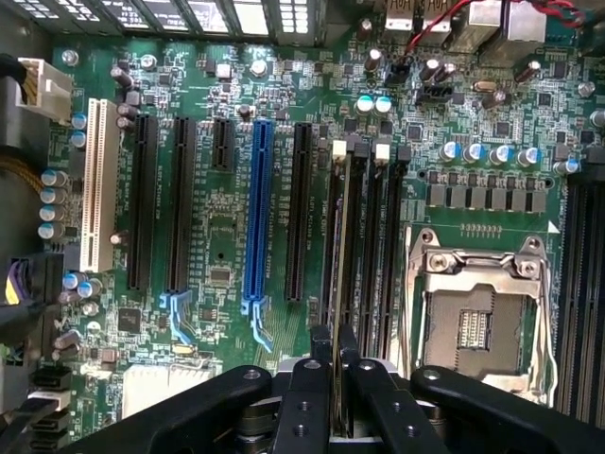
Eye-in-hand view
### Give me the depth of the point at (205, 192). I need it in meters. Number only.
0.196

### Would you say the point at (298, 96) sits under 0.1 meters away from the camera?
Nope.

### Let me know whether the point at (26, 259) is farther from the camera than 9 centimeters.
Yep.

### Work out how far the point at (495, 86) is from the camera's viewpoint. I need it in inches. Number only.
7.5

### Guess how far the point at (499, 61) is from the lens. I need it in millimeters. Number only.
186

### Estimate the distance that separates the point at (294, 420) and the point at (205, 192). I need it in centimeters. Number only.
14.0

